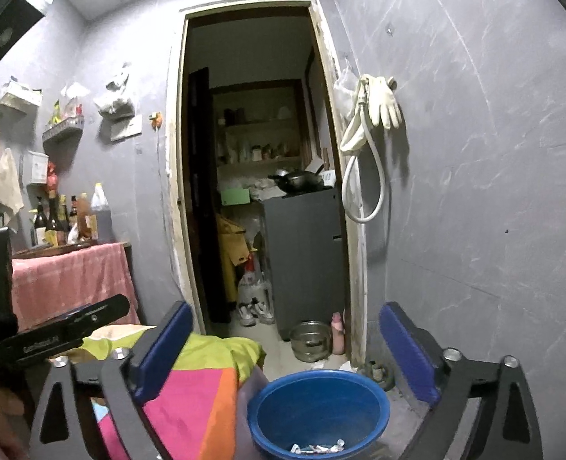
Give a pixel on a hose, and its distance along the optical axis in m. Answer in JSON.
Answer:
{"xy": [380, 170], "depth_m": 0.793}

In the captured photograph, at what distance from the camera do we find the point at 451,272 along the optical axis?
52.1cm

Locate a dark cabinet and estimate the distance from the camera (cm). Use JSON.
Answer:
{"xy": [305, 264], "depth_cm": 131.0}

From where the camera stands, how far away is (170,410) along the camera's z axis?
262mm

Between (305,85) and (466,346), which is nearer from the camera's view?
(466,346)

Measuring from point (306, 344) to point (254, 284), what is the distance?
797mm

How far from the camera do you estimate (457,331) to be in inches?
18.78

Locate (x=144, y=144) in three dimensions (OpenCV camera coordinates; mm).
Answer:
(-588, -366, 852)

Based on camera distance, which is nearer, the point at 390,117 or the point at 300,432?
the point at 300,432

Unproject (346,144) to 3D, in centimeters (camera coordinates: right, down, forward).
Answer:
(22.7, -30.4, 80.1)

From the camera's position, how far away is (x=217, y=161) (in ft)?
6.929

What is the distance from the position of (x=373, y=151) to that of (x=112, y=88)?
1145 millimetres

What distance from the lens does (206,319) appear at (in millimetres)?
1026

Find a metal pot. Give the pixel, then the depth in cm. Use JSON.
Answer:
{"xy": [311, 340], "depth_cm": 113.7}

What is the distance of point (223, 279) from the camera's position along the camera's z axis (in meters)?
1.628

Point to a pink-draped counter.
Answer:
[67,280]

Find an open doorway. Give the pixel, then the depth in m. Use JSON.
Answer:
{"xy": [254, 170], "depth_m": 2.162}

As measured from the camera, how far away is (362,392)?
1.358 ft

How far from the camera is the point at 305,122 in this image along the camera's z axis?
2.074m

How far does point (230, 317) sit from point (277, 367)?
2.473 ft

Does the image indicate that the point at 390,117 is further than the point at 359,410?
Yes

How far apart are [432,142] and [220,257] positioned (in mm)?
1438
